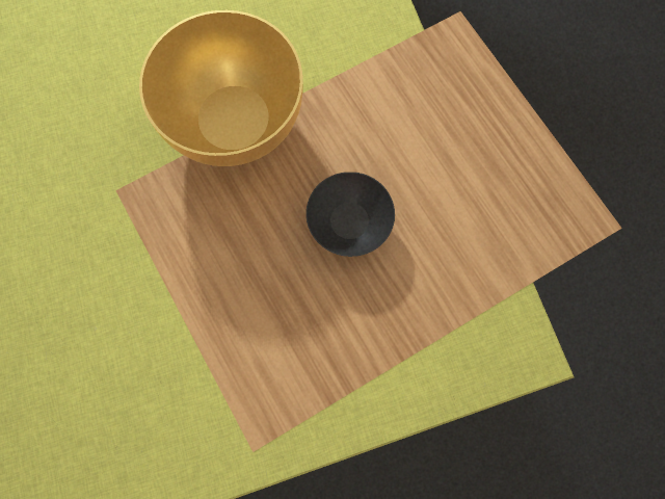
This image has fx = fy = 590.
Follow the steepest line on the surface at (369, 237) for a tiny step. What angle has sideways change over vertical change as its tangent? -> About 48 degrees
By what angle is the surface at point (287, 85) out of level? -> About 58 degrees
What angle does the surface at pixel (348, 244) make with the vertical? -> About 48 degrees
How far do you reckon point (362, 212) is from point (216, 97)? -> About 20.4 cm
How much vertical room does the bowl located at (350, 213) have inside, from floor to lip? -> About 2.4 cm
